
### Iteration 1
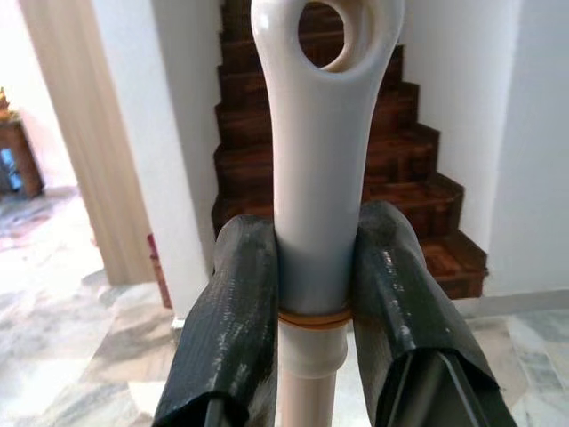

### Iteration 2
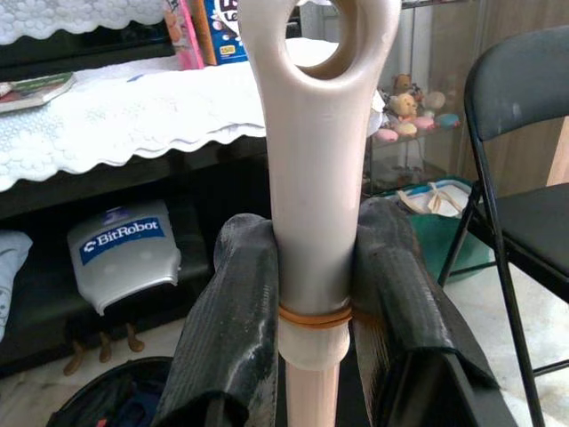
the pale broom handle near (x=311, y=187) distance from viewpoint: 7.5 centimetres
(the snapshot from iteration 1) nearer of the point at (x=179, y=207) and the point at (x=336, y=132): the point at (x=336, y=132)
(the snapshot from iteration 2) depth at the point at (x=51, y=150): 54.1 centimetres
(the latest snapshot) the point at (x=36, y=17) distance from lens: 72.4 centimetres
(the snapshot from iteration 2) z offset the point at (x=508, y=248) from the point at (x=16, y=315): 11.2 centimetres
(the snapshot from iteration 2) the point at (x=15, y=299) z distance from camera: 62.0 centimetres
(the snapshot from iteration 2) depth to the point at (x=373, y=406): 7.1 centimetres
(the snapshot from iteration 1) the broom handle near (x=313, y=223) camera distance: 7.8 centimetres
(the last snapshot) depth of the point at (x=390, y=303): 6.2 centimetres
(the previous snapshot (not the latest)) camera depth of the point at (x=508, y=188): 103.2 centimetres
